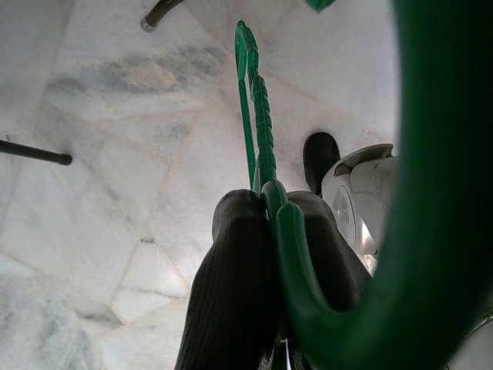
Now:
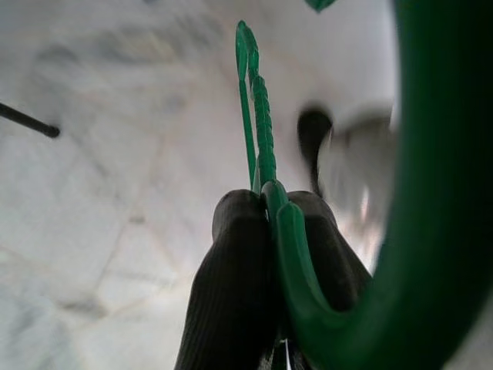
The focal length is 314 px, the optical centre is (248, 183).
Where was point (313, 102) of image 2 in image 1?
[317, 130]
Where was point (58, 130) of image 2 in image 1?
[70, 158]
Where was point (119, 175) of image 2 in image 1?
[129, 199]
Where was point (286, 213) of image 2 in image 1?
on the gripper
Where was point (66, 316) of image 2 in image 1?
[87, 325]
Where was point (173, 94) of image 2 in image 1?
[178, 122]
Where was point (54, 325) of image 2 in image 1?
[76, 333]
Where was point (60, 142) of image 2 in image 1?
[73, 168]
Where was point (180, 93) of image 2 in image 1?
[184, 121]
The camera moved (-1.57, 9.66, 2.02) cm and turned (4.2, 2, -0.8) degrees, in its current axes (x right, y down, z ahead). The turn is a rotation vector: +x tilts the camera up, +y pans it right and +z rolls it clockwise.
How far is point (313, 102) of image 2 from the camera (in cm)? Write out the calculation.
Same point in image 1: (317, 130)
Lens distortion: small
With the camera's turn undone = (317, 130) rotated by (-4.2, -2, 0.8) degrees = (306, 155)
Parallax in y = 155 − 102 = 53 px
Pixels from centre = 155 − 183 = -28 px
Depth = (focal length × move down − pixels from centre × move ahead) ÷ parallax = (314 × 9.66 − (-28) × 2.02) ÷ 53 = (3033.24 − (-56.56)) ÷ 53 = 3089.8 ÷ 53 = 58.3 cm
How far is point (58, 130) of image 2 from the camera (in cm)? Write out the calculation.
Same point in image 1: (70, 158)
Lens distortion: small
With the camera's turn undone = (70, 158) rotated by (-4.2, -2, 0.8) degrees = (56, 178)
Parallax in y = 178 − 130 = 48 px
Pixels from centre = 178 − 183 = -5 px
Depth = (focal length × move down − pixels from centre × move ahead) ÷ parallax = (314 × 9.66 − (-5) × 2.02) ÷ 48 = (3033.24 − (-10.1)) ÷ 48 = 3043.34 ÷ 48 = 63.4 cm
